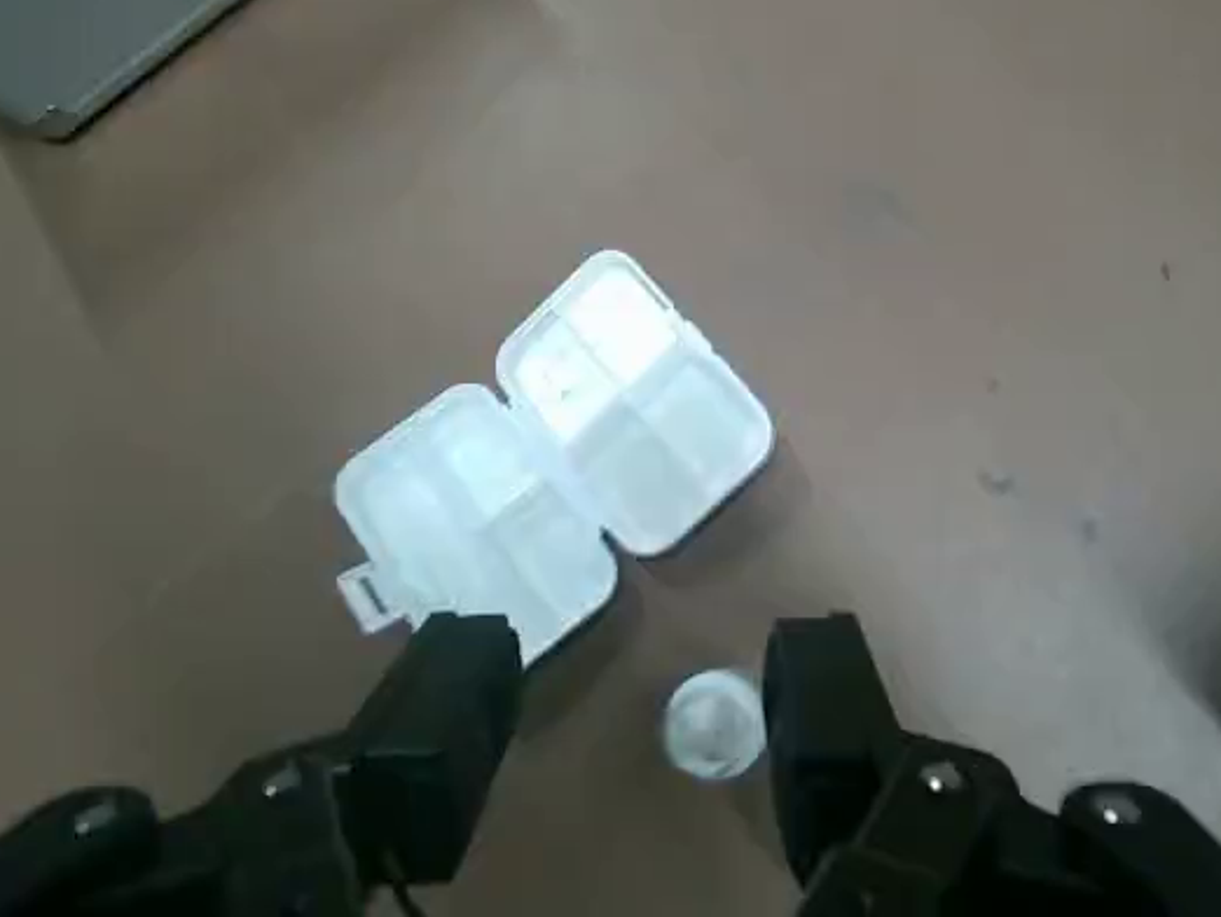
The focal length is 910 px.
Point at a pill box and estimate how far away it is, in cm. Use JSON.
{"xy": [557, 450], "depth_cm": 35.6}
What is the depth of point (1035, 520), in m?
0.33
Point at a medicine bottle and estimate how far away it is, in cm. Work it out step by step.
Location: (707, 719)
Opposite edges: (713, 670), (713, 780)
Span in pixels = 780 − 670 = 110 px
Real span ≈ 3.4 cm
Depth = focal length × real span / span in pixels = 910 × 3.4 / 110 = 28.1 cm
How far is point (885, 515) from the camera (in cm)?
33.8
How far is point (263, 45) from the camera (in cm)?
46.1
